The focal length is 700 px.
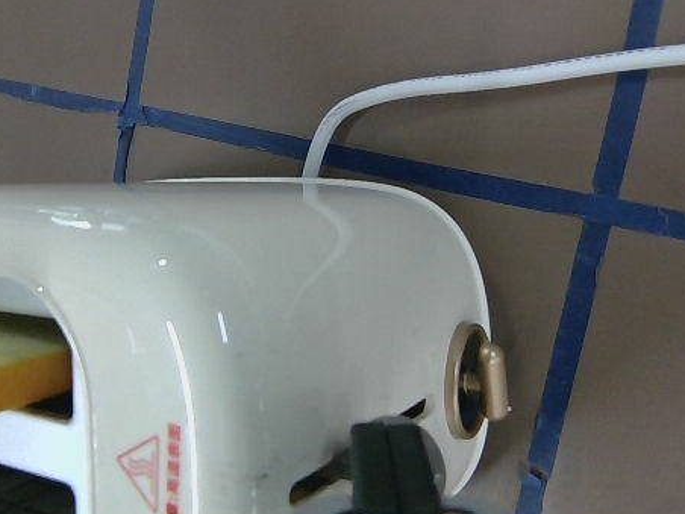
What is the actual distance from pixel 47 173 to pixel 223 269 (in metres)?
0.282

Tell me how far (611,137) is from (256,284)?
15.6 centimetres

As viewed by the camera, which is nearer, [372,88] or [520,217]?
[520,217]

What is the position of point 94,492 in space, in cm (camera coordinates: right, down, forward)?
(-5.8, 5.5, 16.8)

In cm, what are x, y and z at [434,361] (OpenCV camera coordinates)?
(2.9, 3.3, 22.5)

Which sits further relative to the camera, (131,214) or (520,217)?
(520,217)

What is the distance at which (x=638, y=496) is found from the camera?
0.867ft

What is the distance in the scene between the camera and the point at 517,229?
276 millimetres

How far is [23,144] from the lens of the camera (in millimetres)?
412

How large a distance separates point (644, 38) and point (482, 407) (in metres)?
0.142

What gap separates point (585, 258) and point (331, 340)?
128mm

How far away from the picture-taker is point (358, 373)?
0.186 meters

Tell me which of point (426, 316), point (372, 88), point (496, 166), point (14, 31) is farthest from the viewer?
point (14, 31)

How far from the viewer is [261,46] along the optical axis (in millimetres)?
327

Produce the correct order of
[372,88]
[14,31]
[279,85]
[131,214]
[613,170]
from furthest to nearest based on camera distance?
[14,31]
[279,85]
[372,88]
[613,170]
[131,214]

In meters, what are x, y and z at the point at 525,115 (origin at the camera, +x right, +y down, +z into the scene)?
(0.071, -0.055, 0.271)

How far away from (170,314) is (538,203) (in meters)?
0.166

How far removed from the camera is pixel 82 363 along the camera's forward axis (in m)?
0.165

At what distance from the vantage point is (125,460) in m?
0.162

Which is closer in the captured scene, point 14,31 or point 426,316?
point 426,316

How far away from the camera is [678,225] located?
0.249m

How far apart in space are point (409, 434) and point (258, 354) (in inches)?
1.48

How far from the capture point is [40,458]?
0.602 feet
